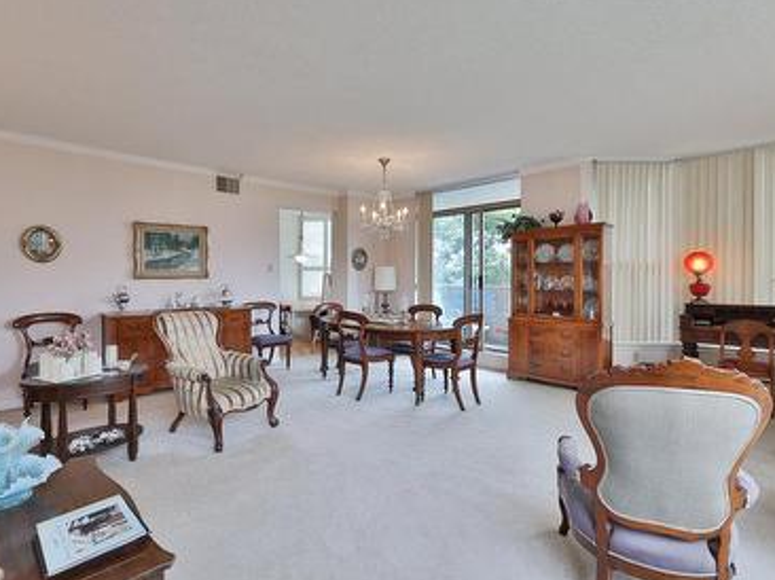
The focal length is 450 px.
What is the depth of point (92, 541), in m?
1.478
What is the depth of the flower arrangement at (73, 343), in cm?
316.0
